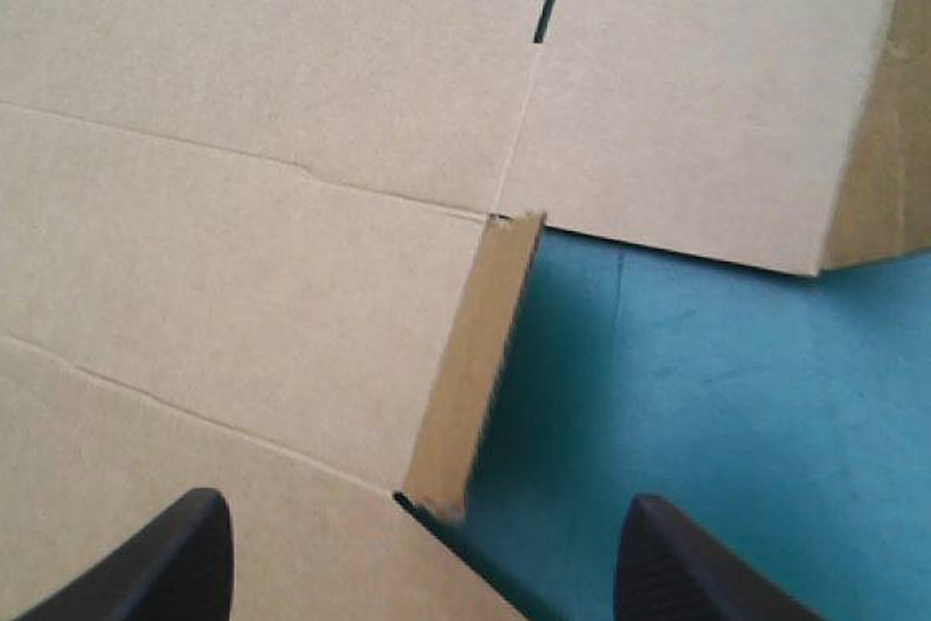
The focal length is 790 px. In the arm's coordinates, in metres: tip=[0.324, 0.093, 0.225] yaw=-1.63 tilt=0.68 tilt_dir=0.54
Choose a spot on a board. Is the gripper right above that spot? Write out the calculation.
Board: pixel (225, 280)
Where the gripper would land: (600, 521)
Gap right in the picture ≈ -0.142 m
Gap up in the picture ≈ 0.089 m
Picture right, in the arm's axes = (cos(yaw), sin(yaw)) = (cos(-1.63), sin(-1.63)) = (-0.059, -0.998)
Picture up, in the arm's axes = (-sin(yaw), cos(yaw)) = (0.998, -0.059)
Move = gap right · picture right + gap up · picture up = -0.142 · (-0.059, -0.998) + 0.089 · (0.998, -0.059) = (0.097, 0.136) m
Goal = tip + move = (0.324, 0.093) + (0.097, 0.136) = (0.421, 0.229) m
Distance to move = √(0.097² + 0.136²) = 0.167 m
Lined up (within 0.02 m)? 0.167 ≥ 0.02, so no
